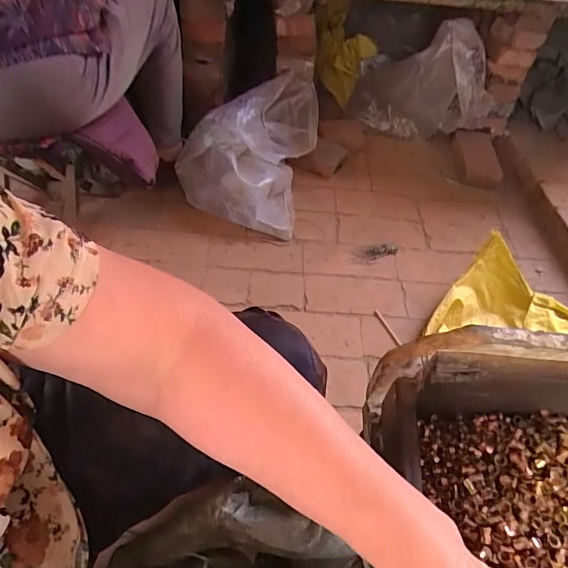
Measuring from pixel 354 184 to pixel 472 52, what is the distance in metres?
0.464

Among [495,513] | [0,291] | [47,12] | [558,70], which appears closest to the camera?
[0,291]

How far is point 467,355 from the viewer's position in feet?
1.108

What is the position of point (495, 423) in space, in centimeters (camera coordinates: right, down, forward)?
(17.9, 11.9, 37.5)

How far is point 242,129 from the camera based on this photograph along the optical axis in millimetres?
996

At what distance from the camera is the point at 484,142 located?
1368mm

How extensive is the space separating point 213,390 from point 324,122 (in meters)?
1.202

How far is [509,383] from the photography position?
0.341 m

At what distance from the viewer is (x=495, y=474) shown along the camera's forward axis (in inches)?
13.63

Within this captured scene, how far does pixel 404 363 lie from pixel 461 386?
47 millimetres

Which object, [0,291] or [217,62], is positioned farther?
[217,62]

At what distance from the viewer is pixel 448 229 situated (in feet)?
3.990

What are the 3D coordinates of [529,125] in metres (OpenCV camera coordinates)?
(0.811, -0.522, 1.459)

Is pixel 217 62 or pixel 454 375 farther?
pixel 217 62

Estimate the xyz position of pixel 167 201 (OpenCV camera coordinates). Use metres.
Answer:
(-0.287, -0.203, 1.087)

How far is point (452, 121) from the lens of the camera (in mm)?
1339

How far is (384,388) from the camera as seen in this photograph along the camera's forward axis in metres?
0.400

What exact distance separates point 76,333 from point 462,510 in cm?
30.4

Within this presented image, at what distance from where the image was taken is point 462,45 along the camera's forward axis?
118.9cm

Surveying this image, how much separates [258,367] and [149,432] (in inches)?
5.74

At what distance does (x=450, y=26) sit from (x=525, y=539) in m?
1.219

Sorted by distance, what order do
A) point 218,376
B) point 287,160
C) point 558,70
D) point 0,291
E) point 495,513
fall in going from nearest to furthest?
1. point 0,291
2. point 218,376
3. point 495,513
4. point 287,160
5. point 558,70

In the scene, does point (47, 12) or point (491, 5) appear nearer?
point (47, 12)
